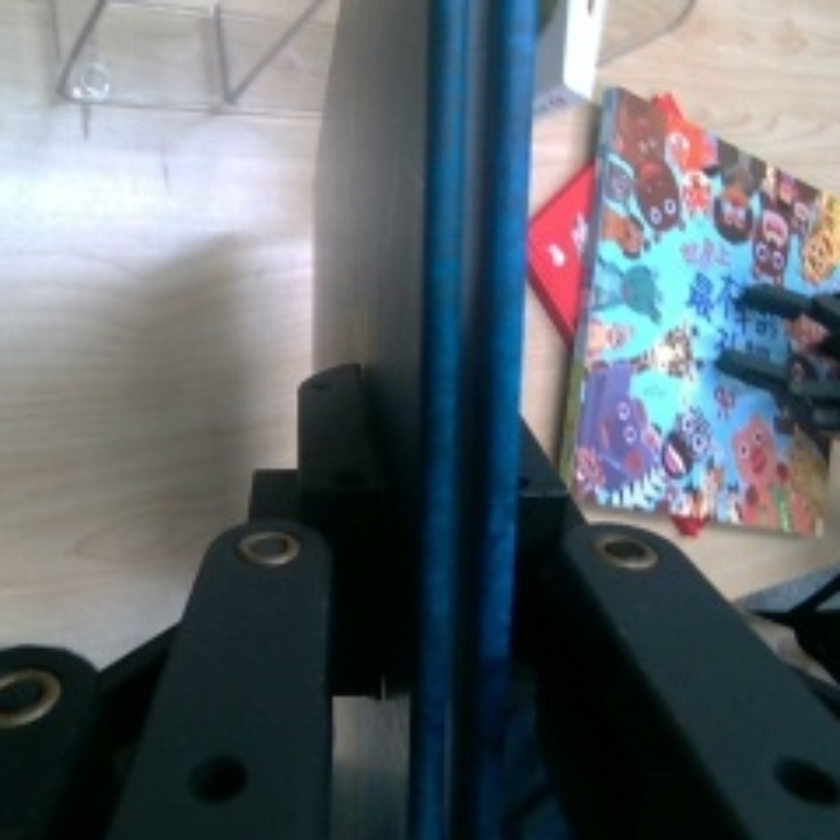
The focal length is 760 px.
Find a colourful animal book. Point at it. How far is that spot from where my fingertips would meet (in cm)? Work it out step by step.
Where the fingertips would meet: pixel (389, 433), depth ≈ 11.2 cm
Colourful animal book: pixel (684, 446), depth ≈ 49.6 cm
Ahead = object depth − fingertip depth = 49.6 − 11.2 = 38.4 cm
Right of the fingertips ≈ 22.7 cm
Down from the fingertips ≈ 1.5 cm
Total distance = √(ahead² + right² + down²) = √(38.4² + 22.7² + 1.5²) = 44.6 cm
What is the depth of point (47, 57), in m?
0.334
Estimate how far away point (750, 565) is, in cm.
56.1
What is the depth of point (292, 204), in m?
0.388
